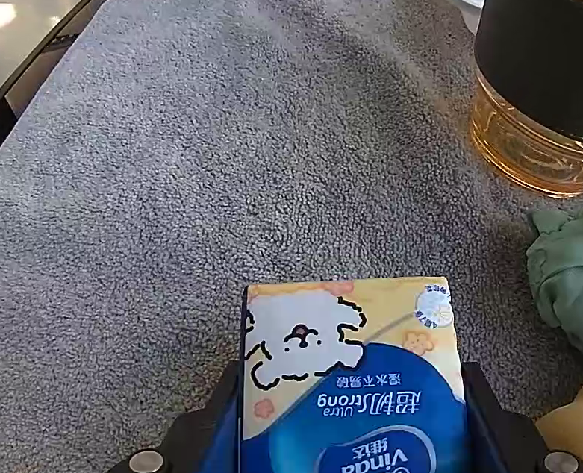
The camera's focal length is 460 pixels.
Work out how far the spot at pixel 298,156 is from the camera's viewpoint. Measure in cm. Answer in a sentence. The camera is separated from the spot at pixel 298,156 by 19.4 centimetres.
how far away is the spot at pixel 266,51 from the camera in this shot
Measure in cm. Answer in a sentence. The spot at pixel 266,51 sits 23.8 centimetres from the camera.
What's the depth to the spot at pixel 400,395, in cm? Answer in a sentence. The range from the camera to the spot at pixel 400,395 is 9.6 centimetres.
